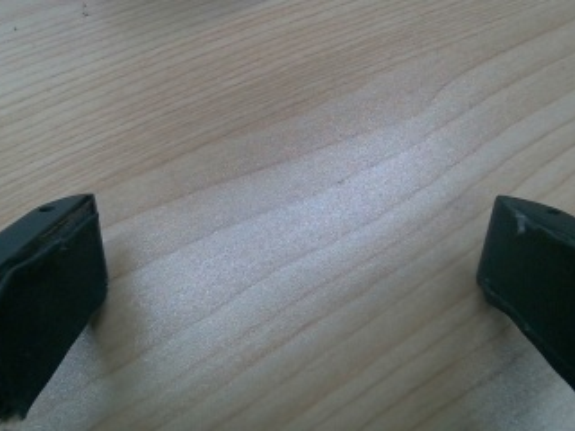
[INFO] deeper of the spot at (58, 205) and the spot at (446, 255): the spot at (446, 255)
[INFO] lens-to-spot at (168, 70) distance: 122 millimetres
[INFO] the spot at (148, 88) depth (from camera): 119 millimetres
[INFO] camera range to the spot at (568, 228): 73 millimetres
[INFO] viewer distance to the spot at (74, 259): 72 millimetres
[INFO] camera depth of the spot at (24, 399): 60 millimetres
